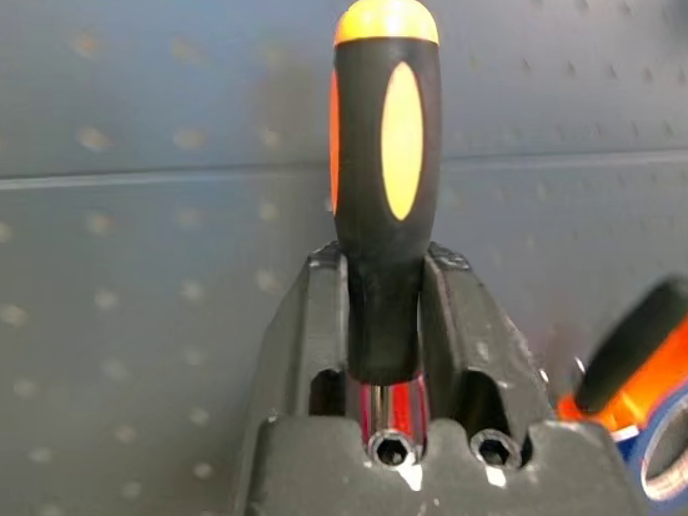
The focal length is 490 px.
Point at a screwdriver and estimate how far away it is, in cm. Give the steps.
Location: (386, 134)
Edge pixels: (331, 189), (436, 189)
Apparent span = 436 − 331 = 105 px
Physical span ≈ 2.4 cm
Depth = focal length × physical span / apparent span = 490 × 2.4 / 105 = 11.2 cm
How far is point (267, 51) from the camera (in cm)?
14.4
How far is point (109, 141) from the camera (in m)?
0.133
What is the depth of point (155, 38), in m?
0.131
